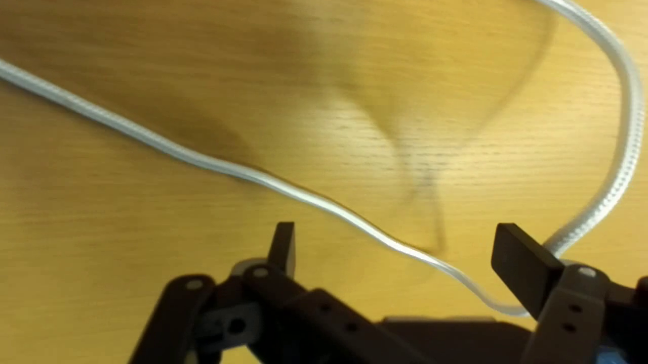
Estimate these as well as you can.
<question>Estimate the camera's range to point 405,293. (in metres) Format: JSON</question>
<answer>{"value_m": 0.277}</answer>
<question>Which one is more distant from the lens: point 335,214 or point 573,306? Format: JSON</question>
<answer>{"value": "point 335,214"}</answer>
<question>I want to know how far point 552,343 is from the camera. (in metres) Format: JSON</question>
<answer>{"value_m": 0.077}</answer>
<question>distance point 267,164 and point 552,343
(in metres) Format: JSON</question>
<answer>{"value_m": 0.140}</answer>
<question>What is the depth value of point 205,327? (in metres) Format: JSON</question>
<answer>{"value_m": 0.101}</answer>
<question>How much is the distance from point 335,214 to point 205,327? (in metres) Format: JSON</question>
<answer>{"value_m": 0.121}</answer>
<question>nearer the camera? point 171,111 or point 267,164
Format: JSON</question>
<answer>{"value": "point 171,111"}</answer>
